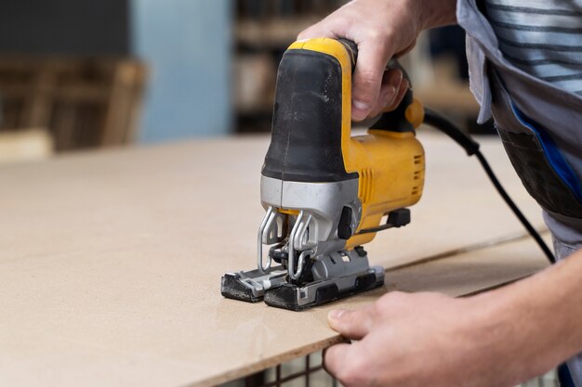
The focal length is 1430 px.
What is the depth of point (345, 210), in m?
1.06
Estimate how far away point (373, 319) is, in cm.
97.1
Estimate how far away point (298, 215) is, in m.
1.04
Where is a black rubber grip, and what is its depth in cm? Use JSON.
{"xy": [307, 120], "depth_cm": 103.4}
